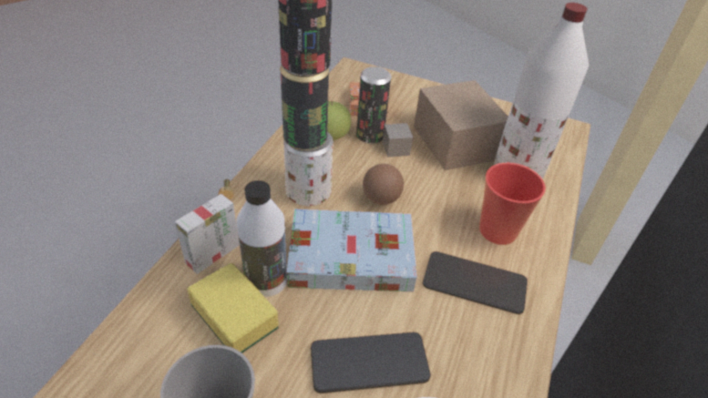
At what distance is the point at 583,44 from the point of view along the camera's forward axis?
0.747 meters

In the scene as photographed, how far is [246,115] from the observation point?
2587mm

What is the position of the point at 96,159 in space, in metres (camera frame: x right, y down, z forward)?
(-1.089, -0.165, 2.297)

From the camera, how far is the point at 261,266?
684 mm

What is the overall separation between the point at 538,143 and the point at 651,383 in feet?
1.420

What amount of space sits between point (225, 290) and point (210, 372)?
0.401 ft

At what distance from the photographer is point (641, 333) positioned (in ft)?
3.196

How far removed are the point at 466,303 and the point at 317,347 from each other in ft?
0.713

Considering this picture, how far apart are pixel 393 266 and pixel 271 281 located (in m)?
0.166

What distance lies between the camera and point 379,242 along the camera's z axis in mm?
767

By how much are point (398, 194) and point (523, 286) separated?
0.231m

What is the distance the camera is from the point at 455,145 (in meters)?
0.905

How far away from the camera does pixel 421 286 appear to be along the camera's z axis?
756 mm

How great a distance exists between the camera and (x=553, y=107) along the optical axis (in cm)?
78.7

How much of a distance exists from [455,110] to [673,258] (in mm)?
472

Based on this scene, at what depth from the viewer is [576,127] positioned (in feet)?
3.476

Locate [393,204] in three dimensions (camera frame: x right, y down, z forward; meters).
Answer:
(0.064, 0.009, 0.873)

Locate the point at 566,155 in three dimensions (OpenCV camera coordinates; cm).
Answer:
(39.8, -8.2, 99.3)
